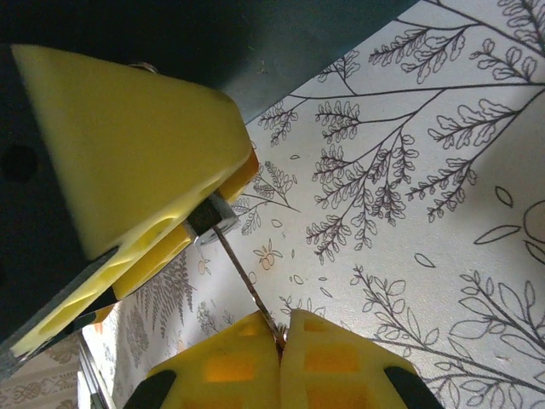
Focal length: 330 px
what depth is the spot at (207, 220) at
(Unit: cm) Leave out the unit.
8.0
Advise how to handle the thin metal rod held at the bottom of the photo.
Grip it firmly, without bending it.
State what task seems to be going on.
Gripping the thin shaft of a yellow-and-black tool.
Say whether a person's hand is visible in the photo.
No, none is visible.
